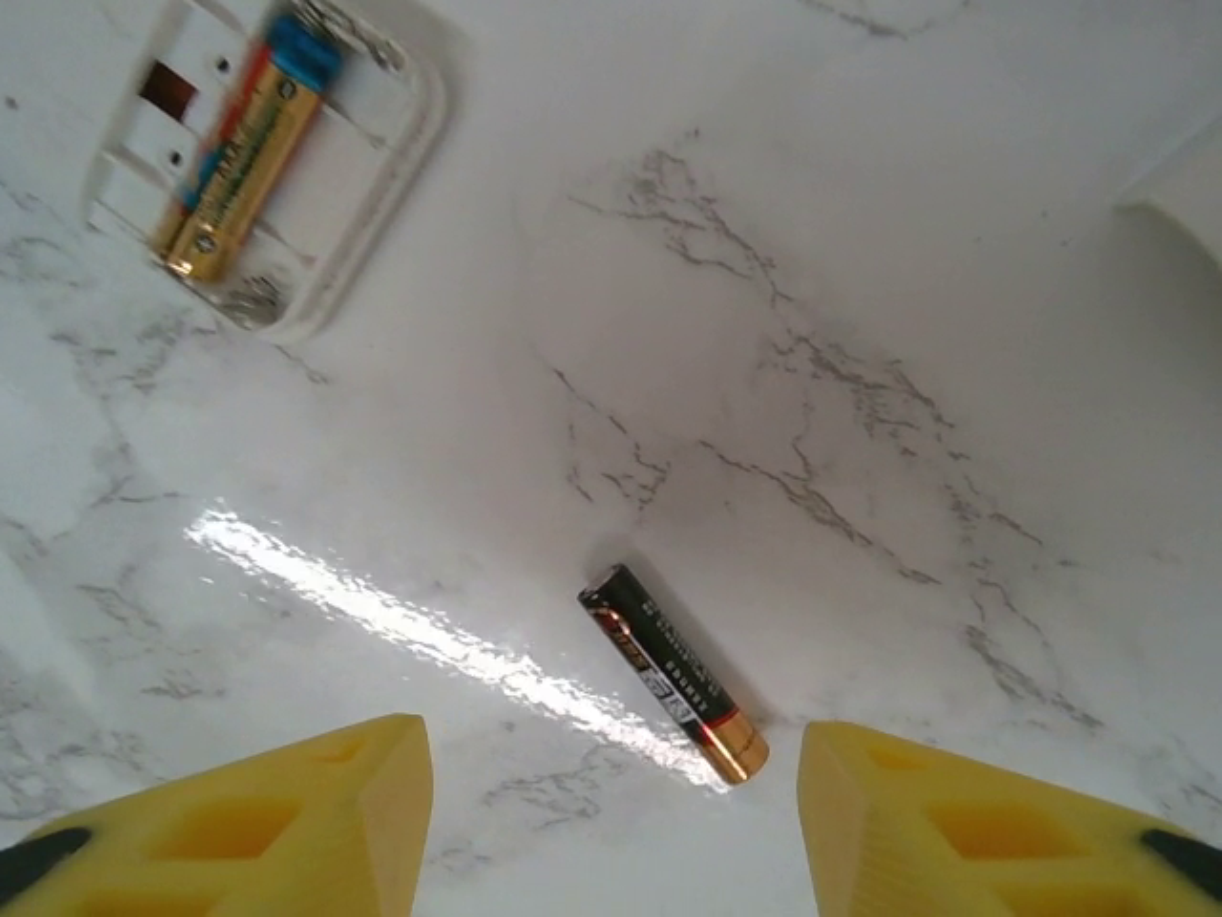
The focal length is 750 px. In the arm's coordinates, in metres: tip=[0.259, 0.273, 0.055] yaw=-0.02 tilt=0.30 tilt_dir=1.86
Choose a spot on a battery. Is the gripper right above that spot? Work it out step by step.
Battery: pixel (617, 600)
Spot straight below the gripper: (635, 649)
Gap right in the picture: about -0.003 m
Gap up in the picture: about 0.008 m
Picture right, in the arm's axes = (cos(yaw), sin(yaw)) = (cos(-0.02), sin(-0.02)) = (1.000, -0.020)
Picture up, in the arm's axes = (-sin(yaw), cos(yaw)) = (0.020, 1.000)
Move = gap right * picture right + gap up * picture up = -0.003 * (1.000, -0.020) + 0.008 * (0.020, 1.000) = (-0.003, 0.008) m
New position = tip + move = (0.259, 0.273) + (-0.003, 0.008) = (0.256, 0.281) m
Length of the move = sqrt((-0.003)^2 + 0.008^2) = 0.009 m
Lined up (within 0.02 m)? 0.009 < 0.02, so yes
